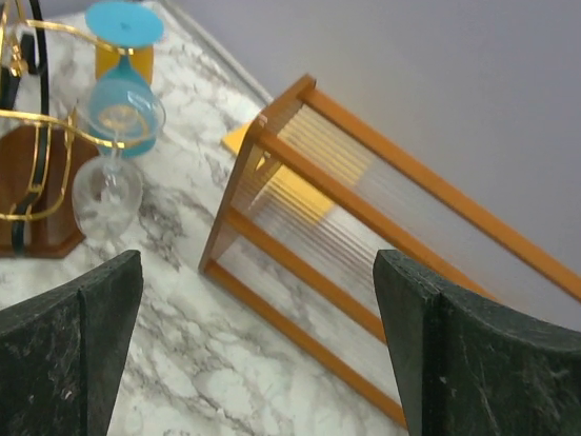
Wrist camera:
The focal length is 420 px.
Give the 3D distance separating pixel (544,101) and pixel (171,355). Measure in cm.
=> 55.8 centimeters
Give the 3D distance separating pixel (497,20) and pixel (438,414). Measure in cm.
=> 54.1 centimeters
Give the 3D distance separating pixel (177,133) and pixel (336,42). Measure in cm.
=> 30.5 centimeters
